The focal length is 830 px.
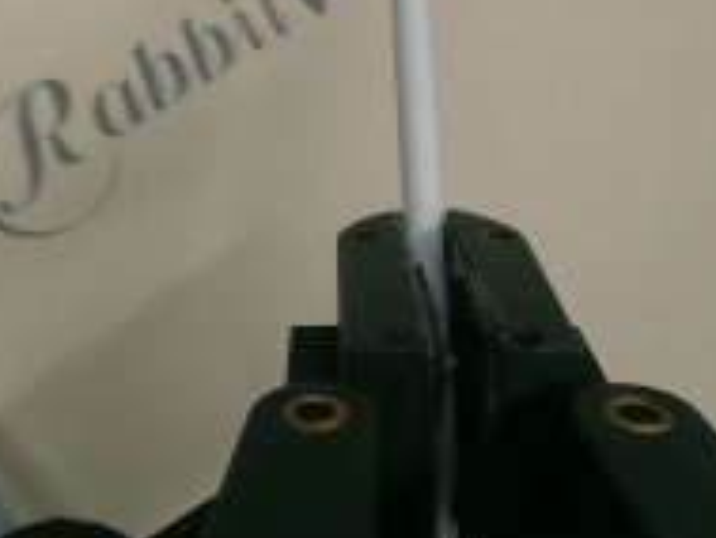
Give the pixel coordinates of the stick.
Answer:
(414,20)

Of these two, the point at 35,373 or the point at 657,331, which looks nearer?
the point at 35,373

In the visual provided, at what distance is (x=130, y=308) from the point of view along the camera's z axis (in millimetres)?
162

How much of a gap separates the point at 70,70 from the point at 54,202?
0.033 m

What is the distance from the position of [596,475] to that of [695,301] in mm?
143

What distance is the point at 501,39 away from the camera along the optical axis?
216 millimetres

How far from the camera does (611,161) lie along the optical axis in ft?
0.684

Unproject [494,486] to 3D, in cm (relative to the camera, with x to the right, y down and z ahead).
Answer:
(1.3, 2.1, 8.0)

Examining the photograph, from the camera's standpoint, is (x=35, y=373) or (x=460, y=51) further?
(x=460, y=51)

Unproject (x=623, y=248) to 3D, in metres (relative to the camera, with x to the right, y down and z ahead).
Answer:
(0.064, -0.005, 0.198)

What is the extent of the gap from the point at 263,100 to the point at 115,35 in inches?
1.46

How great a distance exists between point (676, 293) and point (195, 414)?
0.116 m

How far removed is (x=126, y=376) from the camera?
157 mm

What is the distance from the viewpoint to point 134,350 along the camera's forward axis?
6.27 inches

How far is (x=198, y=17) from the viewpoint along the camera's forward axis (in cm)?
19.5

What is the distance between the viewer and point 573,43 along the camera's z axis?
222mm

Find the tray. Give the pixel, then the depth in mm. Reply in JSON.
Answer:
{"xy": [683, 157], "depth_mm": 215}

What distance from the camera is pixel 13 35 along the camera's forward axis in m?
0.180

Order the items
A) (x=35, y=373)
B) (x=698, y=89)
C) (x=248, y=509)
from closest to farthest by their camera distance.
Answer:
(x=248, y=509) < (x=35, y=373) < (x=698, y=89)
